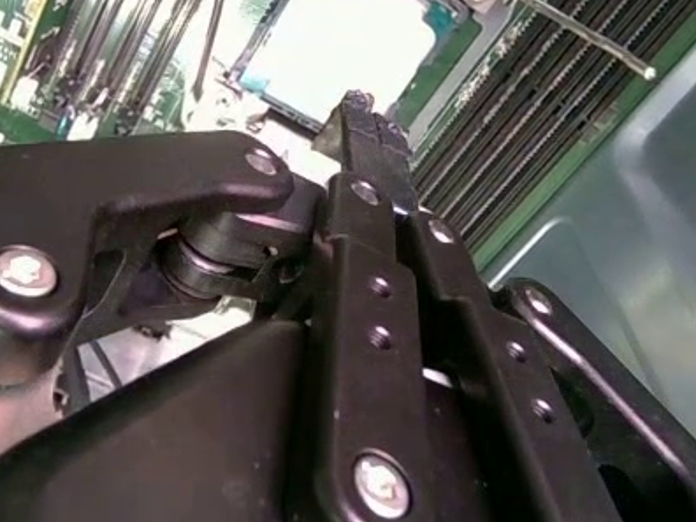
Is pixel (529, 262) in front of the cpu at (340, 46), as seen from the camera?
no
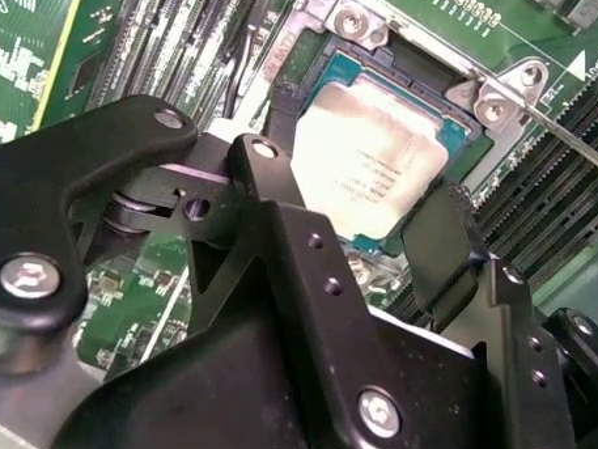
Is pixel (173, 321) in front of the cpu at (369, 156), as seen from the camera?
no
